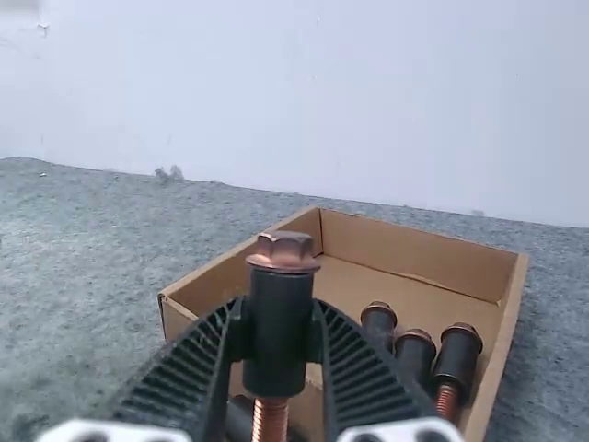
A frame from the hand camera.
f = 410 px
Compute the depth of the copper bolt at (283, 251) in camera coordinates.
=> approximately 112 millimetres
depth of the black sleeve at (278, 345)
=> approximately 114 millimetres
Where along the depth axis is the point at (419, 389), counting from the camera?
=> approximately 85 millimetres
